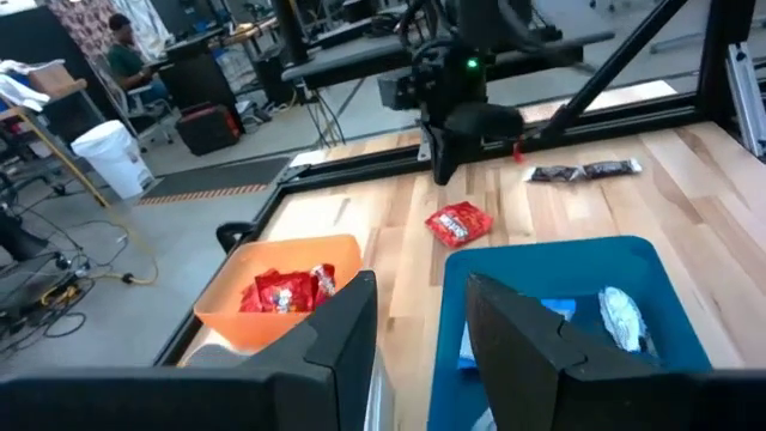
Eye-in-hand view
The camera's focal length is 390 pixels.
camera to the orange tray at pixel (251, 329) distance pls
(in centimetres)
43.2 centimetres
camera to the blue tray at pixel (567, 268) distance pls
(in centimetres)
38.1 centimetres
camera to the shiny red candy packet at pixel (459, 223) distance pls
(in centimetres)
53.3 centimetres
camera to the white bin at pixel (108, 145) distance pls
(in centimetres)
339.5 centimetres
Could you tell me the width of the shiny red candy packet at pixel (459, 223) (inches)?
2.9 inches
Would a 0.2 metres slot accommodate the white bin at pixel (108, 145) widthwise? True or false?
false
